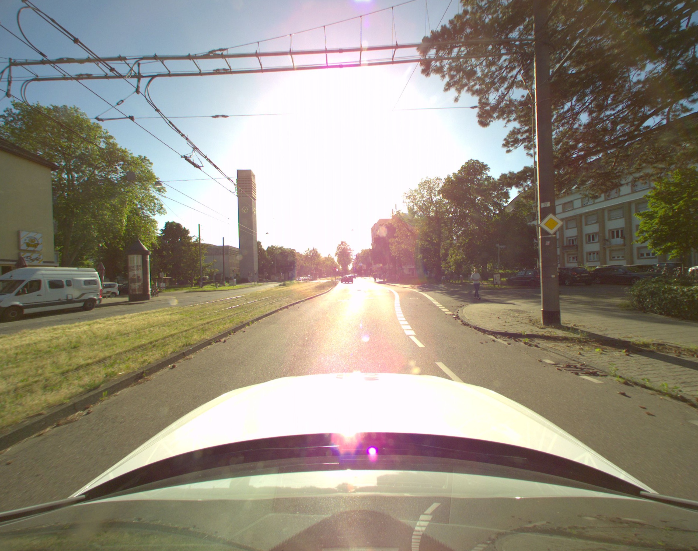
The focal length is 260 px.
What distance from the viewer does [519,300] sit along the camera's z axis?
12930mm

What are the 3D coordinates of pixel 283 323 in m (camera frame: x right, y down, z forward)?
(-2.31, 1.62, 8.63)

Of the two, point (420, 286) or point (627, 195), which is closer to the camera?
point (420, 286)

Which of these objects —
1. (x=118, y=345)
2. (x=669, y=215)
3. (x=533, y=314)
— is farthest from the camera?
(x=669, y=215)

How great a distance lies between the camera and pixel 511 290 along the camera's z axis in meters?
19.0

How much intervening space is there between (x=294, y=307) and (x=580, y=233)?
53.9m

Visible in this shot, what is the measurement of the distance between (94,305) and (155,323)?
1465cm

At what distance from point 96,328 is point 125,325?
90 cm

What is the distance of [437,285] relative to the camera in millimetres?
29246

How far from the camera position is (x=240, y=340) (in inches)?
250

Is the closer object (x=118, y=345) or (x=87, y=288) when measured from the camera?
(x=118, y=345)

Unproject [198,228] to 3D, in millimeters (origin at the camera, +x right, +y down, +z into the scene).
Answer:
(-29186, -8377, 49091)

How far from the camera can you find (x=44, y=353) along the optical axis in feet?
17.3

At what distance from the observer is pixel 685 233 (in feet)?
74.1

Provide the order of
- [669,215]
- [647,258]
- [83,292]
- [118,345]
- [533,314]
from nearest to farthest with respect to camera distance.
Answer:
[118,345] → [533,314] → [83,292] → [669,215] → [647,258]

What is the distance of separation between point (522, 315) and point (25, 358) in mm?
12021

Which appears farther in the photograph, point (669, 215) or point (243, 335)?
point (669, 215)

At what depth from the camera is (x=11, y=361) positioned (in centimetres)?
475

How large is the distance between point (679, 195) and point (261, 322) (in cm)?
3560

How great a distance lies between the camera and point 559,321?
6318 mm

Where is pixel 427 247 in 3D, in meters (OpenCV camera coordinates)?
(9.25, -3.25, 32.73)

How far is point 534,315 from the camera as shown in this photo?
8.29m

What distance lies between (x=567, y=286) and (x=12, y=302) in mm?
35905
